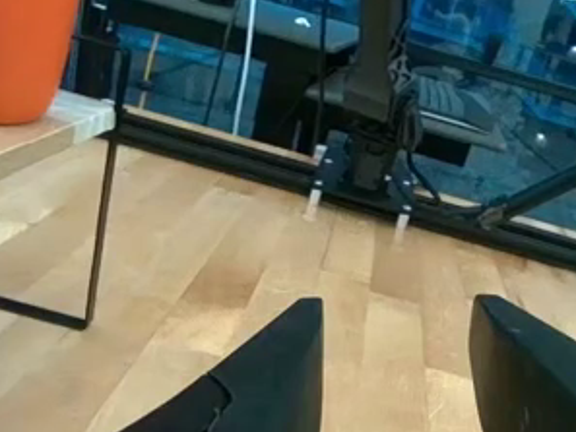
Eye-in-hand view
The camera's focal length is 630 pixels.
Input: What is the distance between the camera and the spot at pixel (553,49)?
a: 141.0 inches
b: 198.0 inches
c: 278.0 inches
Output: a: 141.0 inches
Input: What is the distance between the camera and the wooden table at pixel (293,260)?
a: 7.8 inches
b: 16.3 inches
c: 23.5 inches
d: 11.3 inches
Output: c: 23.5 inches
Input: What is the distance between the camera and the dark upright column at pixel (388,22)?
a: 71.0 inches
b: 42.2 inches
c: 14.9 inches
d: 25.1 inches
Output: d: 25.1 inches
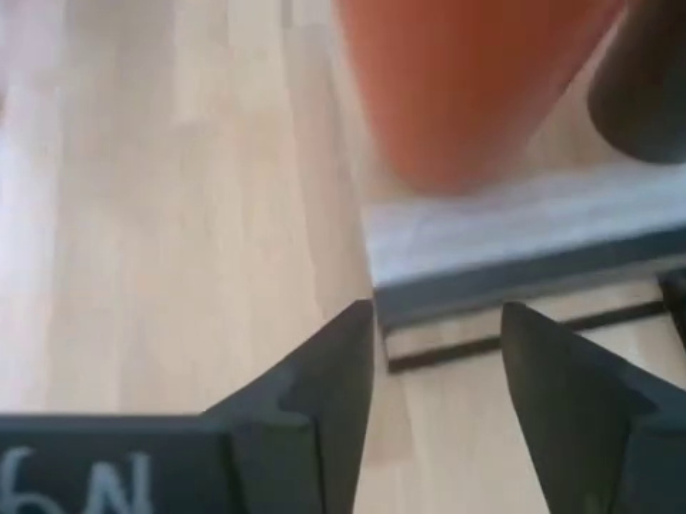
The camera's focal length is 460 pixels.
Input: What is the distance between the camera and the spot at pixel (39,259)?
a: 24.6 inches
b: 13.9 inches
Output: b: 13.9 inches
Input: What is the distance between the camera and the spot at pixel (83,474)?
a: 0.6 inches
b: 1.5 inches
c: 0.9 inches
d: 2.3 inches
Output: b: 1.5 inches
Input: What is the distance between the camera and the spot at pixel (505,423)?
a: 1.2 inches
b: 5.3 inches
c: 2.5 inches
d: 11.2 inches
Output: d: 11.2 inches
